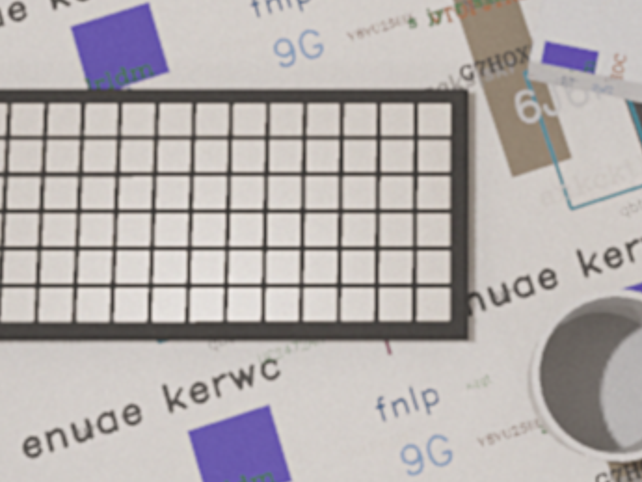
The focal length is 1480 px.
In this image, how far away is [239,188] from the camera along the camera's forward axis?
761 mm

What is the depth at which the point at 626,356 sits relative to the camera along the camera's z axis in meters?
0.741

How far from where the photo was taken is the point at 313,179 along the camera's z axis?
0.758 m

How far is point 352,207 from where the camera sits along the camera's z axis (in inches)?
29.67

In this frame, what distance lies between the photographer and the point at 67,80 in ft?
2.614

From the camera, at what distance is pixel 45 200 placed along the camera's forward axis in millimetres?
772

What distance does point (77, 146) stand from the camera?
2.539 ft

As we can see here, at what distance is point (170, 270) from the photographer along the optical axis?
0.760 m

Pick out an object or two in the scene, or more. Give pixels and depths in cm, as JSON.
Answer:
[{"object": "keyboard", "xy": [173, 214], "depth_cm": 76.4}]
